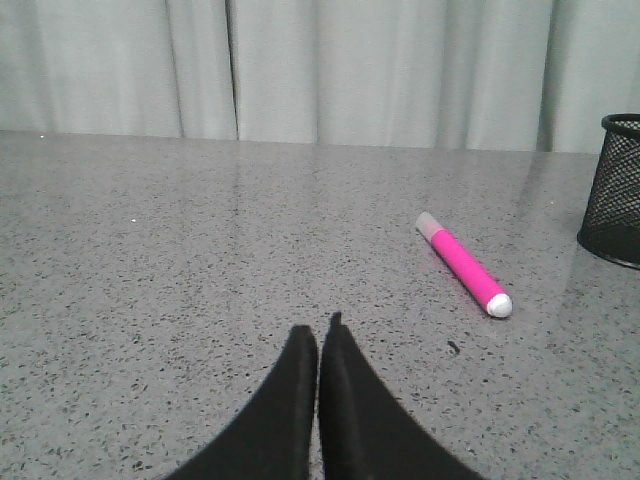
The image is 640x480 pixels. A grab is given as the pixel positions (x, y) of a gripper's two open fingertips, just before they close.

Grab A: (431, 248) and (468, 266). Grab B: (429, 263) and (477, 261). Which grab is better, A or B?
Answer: B

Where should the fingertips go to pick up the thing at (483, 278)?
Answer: [[406, 254], [487, 254]]

